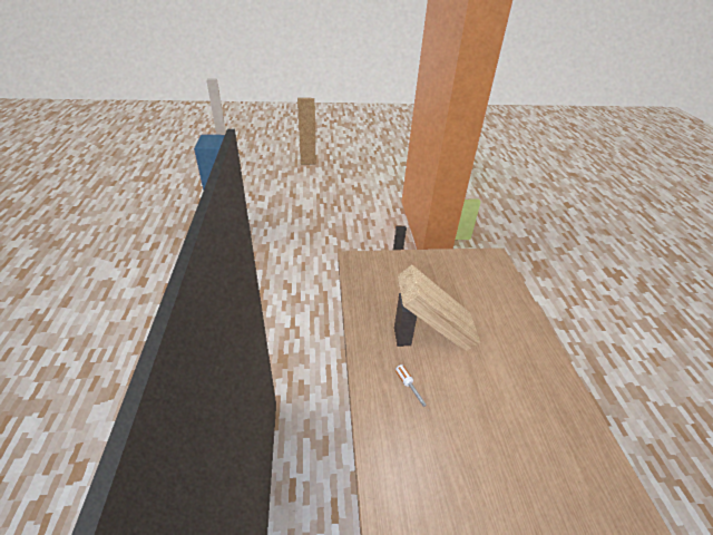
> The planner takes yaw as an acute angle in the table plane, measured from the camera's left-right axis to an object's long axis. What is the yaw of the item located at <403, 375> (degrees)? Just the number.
64
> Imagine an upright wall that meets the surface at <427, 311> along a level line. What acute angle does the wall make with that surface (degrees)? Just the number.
0
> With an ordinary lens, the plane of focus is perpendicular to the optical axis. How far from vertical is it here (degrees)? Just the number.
40
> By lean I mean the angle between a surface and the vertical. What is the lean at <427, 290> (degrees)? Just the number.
47
